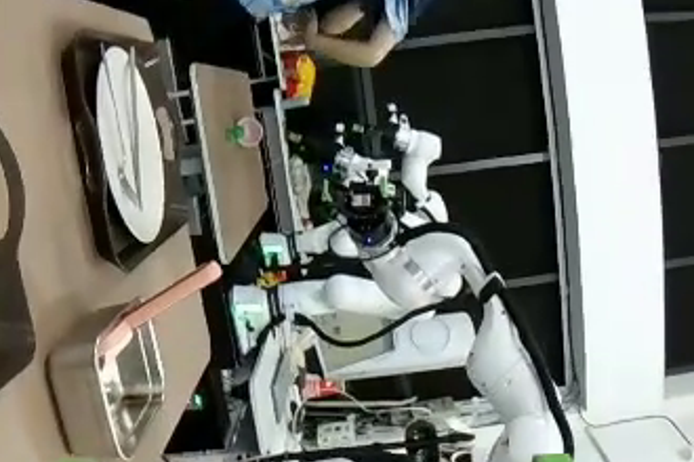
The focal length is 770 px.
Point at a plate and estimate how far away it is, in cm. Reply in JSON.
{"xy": [127, 127], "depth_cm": 97.7}
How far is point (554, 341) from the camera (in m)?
5.208
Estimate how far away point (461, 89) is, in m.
4.765
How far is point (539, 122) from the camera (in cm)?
479.1
